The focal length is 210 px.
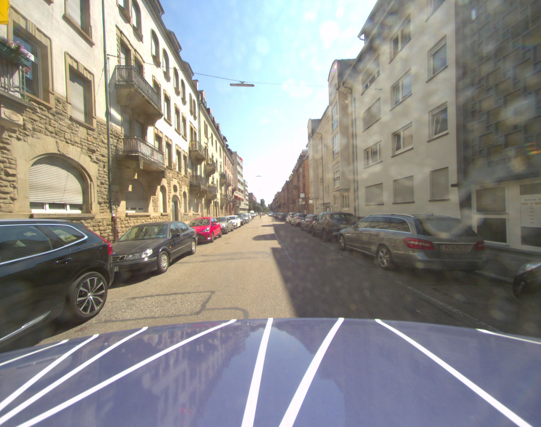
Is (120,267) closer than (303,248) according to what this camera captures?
Yes

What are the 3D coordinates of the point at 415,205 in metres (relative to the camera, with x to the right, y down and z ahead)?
(7.43, -0.39, 10.72)

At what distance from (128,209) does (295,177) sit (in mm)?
49644

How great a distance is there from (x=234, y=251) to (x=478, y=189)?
9.69 meters

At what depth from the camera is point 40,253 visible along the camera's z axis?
282 centimetres

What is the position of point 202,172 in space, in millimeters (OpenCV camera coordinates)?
(-8261, -4879, 25162)

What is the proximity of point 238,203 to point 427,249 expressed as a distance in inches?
2369

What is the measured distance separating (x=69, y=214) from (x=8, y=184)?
91.5 inches

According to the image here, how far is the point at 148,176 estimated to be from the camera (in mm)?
12998

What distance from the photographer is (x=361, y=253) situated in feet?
21.9

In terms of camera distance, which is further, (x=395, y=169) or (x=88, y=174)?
(x=395, y=169)

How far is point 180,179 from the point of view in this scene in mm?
18333

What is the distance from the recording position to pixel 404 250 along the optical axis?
471 centimetres

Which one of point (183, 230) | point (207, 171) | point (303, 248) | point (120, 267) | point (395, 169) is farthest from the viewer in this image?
point (207, 171)

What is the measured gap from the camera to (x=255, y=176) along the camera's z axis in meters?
40.8

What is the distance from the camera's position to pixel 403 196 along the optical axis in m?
11.8

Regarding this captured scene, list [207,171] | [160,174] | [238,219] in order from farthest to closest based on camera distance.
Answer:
[207,171] → [238,219] → [160,174]

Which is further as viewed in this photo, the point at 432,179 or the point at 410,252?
the point at 432,179

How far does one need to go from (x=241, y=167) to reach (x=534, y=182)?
72.6 meters

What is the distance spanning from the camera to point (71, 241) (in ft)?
11.1

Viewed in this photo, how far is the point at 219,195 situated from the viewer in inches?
1430

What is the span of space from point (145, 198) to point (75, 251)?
35.3ft

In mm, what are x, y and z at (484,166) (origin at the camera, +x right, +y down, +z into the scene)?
(7985, -1762, 7813)
